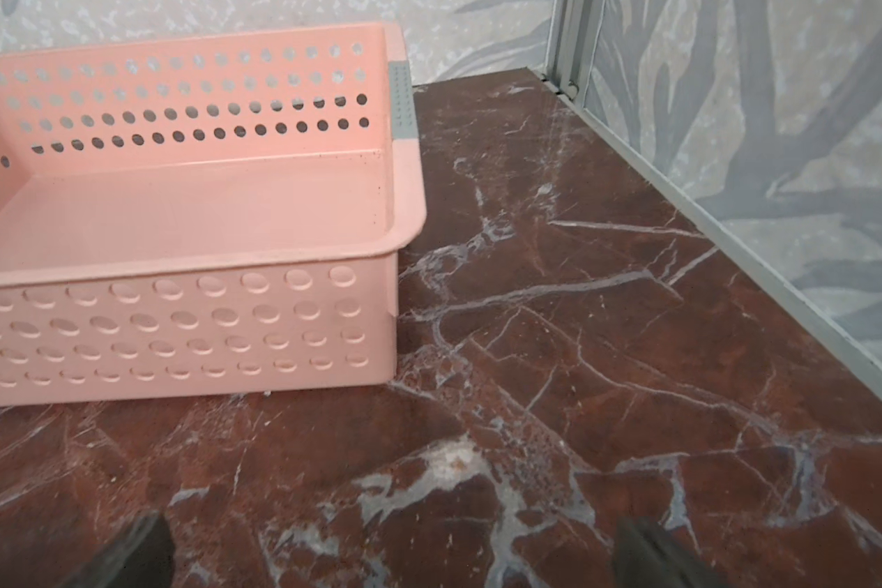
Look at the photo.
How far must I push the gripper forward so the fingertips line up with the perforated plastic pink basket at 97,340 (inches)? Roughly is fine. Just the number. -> 3
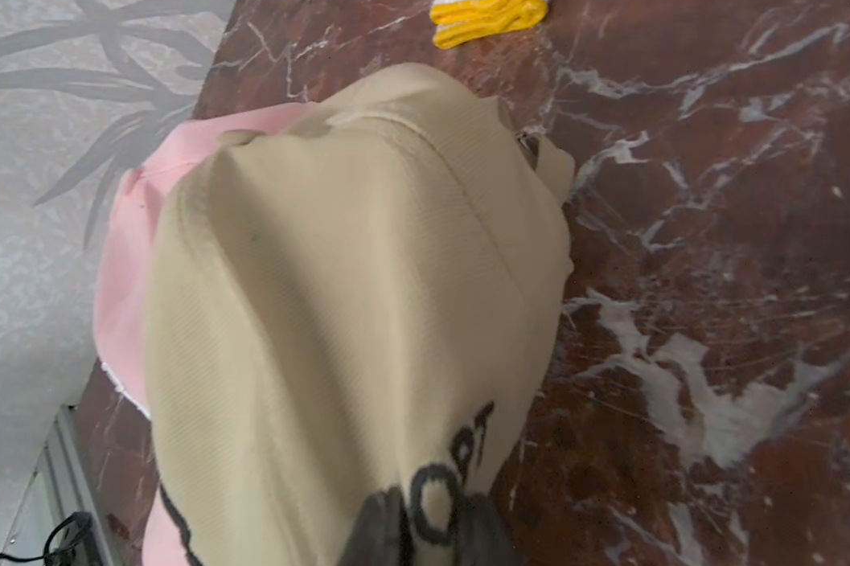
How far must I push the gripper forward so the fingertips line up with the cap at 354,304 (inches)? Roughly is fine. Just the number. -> 1
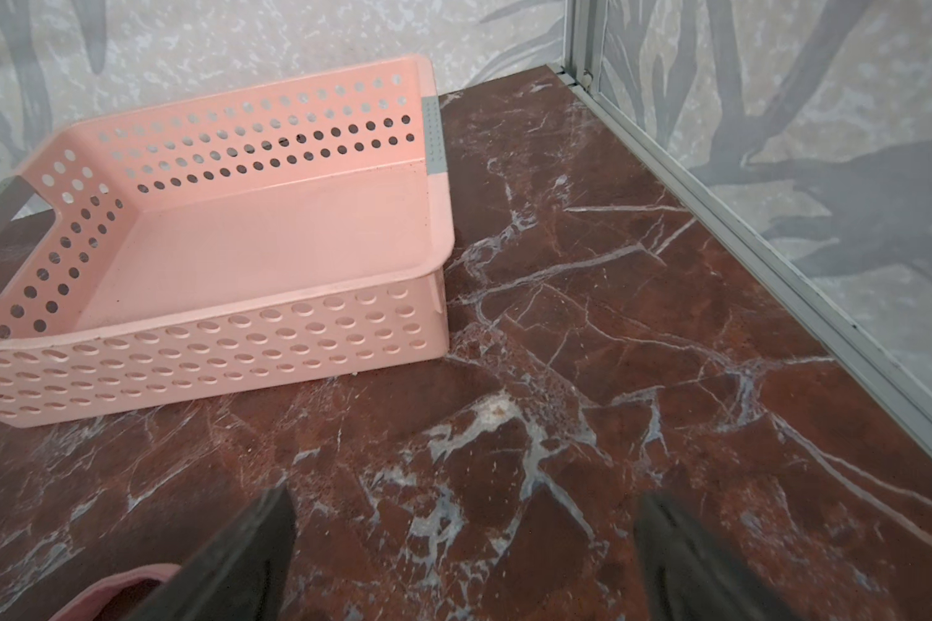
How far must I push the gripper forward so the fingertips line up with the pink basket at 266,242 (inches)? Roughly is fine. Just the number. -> 9
